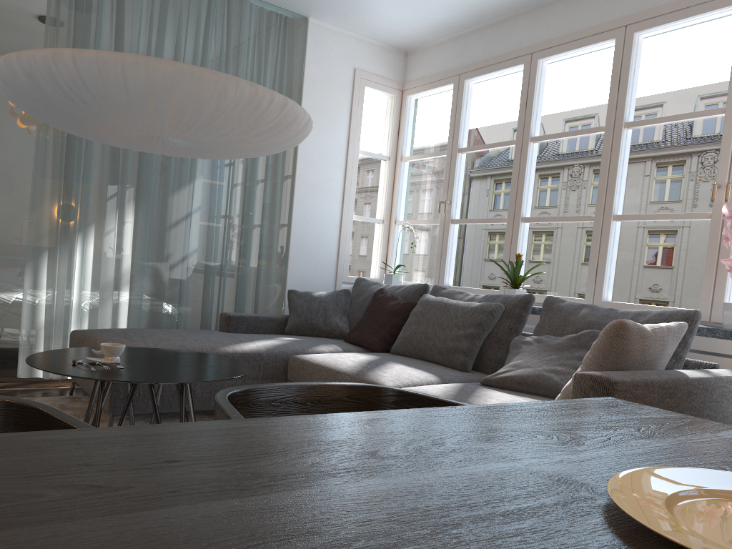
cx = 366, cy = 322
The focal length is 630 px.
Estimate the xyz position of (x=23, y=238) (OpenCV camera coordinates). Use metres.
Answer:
(-2.07, -0.51, 3.83)

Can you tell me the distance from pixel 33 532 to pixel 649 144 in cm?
6447

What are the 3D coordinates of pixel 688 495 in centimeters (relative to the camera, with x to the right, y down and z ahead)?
(37, 20, 72)

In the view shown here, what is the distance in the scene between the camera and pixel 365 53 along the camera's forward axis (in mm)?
5080

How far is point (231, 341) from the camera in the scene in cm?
372

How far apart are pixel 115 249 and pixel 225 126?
1.78m

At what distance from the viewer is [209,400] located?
342 cm

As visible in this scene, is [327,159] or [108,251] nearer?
[108,251]

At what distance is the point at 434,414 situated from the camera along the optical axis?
3.44ft

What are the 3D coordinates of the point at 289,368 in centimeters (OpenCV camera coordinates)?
(-44, 27, 362)

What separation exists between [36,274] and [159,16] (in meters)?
1.86

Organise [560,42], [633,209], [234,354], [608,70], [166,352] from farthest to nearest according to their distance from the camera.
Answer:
1. [633,209]
2. [608,70]
3. [560,42]
4. [234,354]
5. [166,352]

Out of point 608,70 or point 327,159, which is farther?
point 608,70

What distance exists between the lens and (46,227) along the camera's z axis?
3.90 meters

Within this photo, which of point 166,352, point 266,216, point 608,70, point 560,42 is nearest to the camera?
point 166,352

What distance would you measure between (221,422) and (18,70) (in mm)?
2311

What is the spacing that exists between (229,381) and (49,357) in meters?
1.18

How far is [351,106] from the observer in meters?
5.06

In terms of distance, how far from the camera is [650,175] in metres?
57.3

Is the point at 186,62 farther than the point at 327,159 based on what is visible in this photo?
No

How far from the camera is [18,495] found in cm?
55

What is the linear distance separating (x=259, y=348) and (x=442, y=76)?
271cm

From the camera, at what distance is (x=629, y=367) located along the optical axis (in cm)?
226
